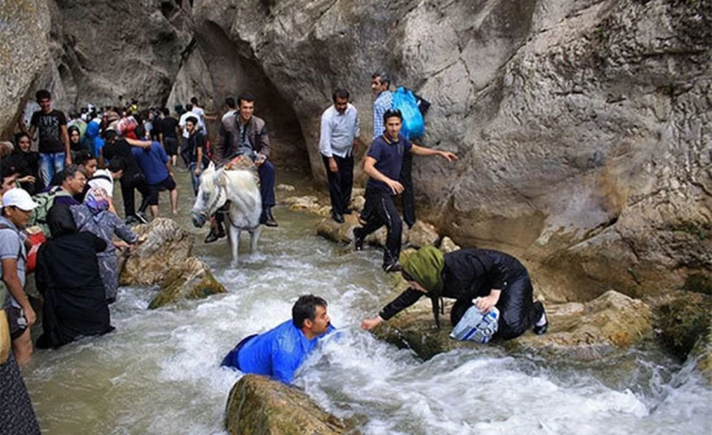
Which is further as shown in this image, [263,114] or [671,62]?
[263,114]

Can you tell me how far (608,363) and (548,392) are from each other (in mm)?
686

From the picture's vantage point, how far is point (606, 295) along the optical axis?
579 centimetres

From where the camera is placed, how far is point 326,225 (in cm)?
959

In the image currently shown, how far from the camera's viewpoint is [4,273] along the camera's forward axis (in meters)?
4.93

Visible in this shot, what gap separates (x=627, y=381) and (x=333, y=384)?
2198 mm

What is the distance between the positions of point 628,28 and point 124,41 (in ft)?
91.3

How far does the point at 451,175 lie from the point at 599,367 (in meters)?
4.22

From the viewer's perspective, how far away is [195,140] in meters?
11.6

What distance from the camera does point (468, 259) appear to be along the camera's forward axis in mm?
5070

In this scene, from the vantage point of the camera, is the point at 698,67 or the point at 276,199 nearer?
the point at 698,67

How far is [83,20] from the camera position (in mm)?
28641

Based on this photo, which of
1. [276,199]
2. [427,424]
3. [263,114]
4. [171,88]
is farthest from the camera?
[171,88]

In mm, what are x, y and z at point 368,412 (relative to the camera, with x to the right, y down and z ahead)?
(88, 1361, 4445)

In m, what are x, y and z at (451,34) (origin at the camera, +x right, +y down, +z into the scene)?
(1.42, -2.73, 9.52)

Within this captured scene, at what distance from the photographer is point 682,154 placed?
243 inches

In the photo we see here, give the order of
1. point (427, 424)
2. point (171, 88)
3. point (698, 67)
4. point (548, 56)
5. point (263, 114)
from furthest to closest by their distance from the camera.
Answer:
point (171, 88) > point (263, 114) > point (548, 56) > point (698, 67) > point (427, 424)

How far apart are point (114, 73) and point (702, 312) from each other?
2935cm

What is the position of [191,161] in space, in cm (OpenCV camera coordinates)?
(-327, -111, 1266)

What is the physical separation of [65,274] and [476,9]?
673cm

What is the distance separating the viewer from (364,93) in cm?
1132

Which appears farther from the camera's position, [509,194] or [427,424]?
[509,194]

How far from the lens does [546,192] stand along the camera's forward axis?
7297 millimetres
